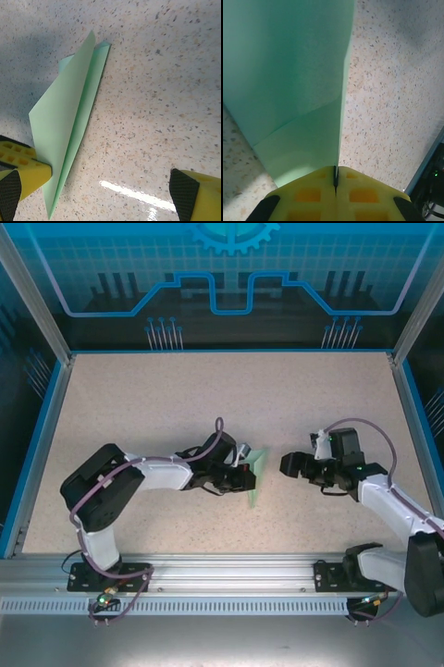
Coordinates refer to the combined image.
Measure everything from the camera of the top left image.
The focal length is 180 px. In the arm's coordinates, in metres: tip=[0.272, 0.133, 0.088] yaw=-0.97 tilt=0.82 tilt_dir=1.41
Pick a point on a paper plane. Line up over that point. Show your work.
Paper plane: at (65, 124)
Going straight down, the gripper lands at: (152, 156)
Gap right in the picture: about -0.074 m
Gap up in the picture: about 0.028 m
Picture right, in the arm's axes = (cos(yaw), sin(yaw)) = (cos(-0.97), sin(-0.97)) = (0.565, -0.825)
Picture up, in the arm's axes = (-sin(yaw), cos(yaw)) = (0.825, 0.565)
Move = gap right * picture right + gap up * picture up = -0.074 * (0.565, -0.825) + 0.028 * (0.825, 0.565) = (-0.019, 0.077) m
Target = tip + move = (0.272, 0.133) + (-0.019, 0.077) = (0.253, 0.210) m
Length of the move = sqrt((-0.019)^2 + 0.077^2) = 0.079 m
Lined up before moving (within 0.02 m)? 0.079 >= 0.02, so no
